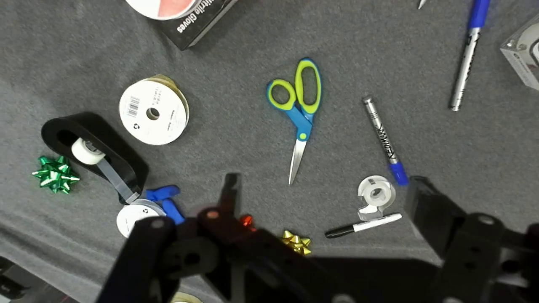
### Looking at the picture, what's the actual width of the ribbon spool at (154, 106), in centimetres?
10.6 cm

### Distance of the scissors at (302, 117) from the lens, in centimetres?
47.8 cm

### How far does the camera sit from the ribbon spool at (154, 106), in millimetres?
464 mm

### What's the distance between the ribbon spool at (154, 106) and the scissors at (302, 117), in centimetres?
22.4 cm

